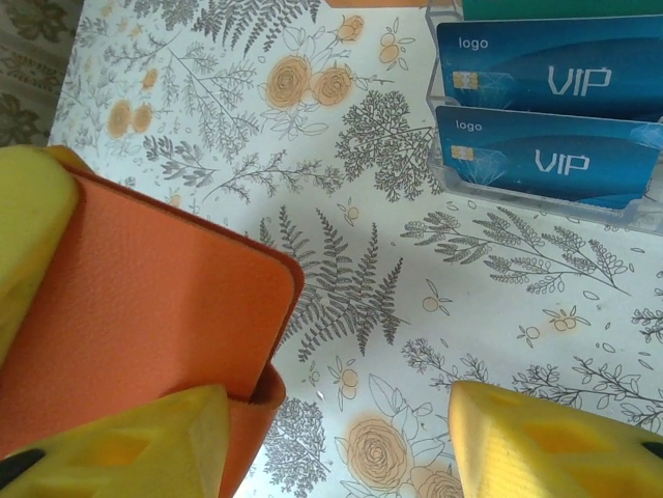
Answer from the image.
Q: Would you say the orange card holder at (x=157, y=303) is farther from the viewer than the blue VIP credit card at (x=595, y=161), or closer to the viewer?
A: closer
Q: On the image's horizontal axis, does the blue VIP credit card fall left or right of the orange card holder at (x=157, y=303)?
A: right
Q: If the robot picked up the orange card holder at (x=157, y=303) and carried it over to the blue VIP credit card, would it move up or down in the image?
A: up
